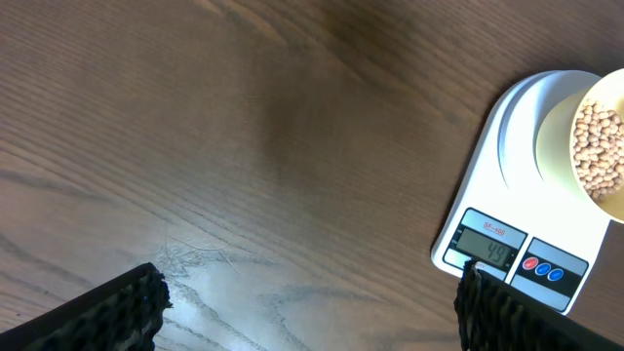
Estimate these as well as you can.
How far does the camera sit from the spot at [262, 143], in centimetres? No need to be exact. 27
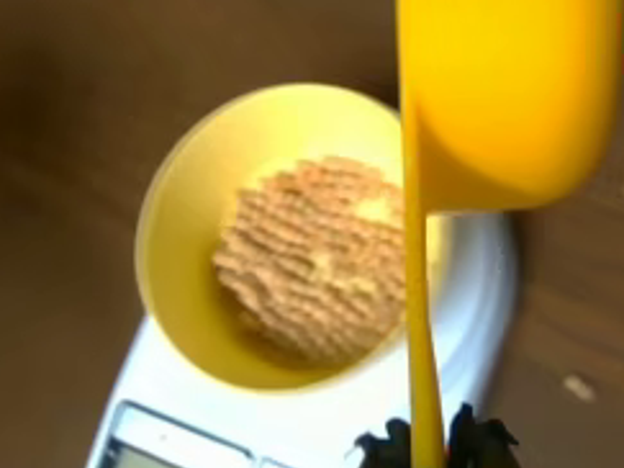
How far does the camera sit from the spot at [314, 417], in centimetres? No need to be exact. 35
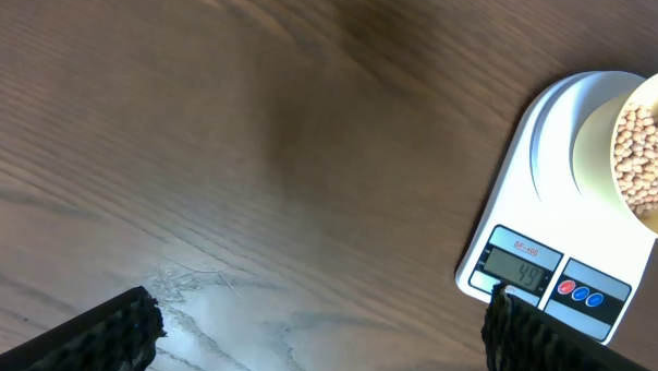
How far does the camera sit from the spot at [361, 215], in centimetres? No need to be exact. 29
